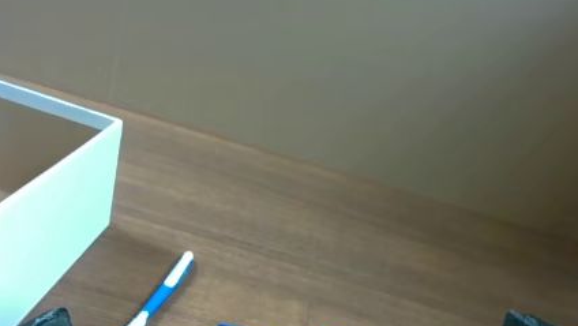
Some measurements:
If you stretched a string from the point at column 360, row 100 straight to the point at column 177, row 265, how long would it be, in millimetres? Digits only.
Answer: 345
Estimate how far from the lens the point at column 326, row 261 is. I need it in millimetres. Digits only.
Answer: 439
the depth at the point at column 0, row 262, in millimetres? Digits only.
Answer: 237
If I drew a straight line from the point at column 276, row 158 to the point at column 0, row 262, how long would it be, in millimetres? Digits only.
Answer: 409
Range to the point at column 360, row 100, in millimetres? Digits only.
Answer: 595
